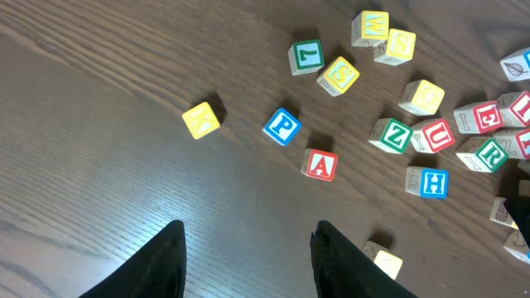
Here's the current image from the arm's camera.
<question>In this picture, the blue block at (434, 177) is left of the gripper or right? Answer in a sentence.</question>
<answer>I'd say right.</answer>
<question>How far must the jaws travel forward to reach the level of the yellow block at (200, 118) (mm)? Roughly is fine. Tell me briefly.</question>
<answer>Approx. 221 mm.</answer>
<question>State the lateral offset of the yellow block at (200, 118) with respect to the gripper tips. In mm, please. Roughly is fine. Tell me briefly.</question>
<answer>For the yellow block at (200, 118): 48 mm left.</answer>
<question>Advance the TCP 400 mm along its approach direction: would it remain short of the blue block at (434, 177)? Answer yes or no.</question>
<answer>no</answer>
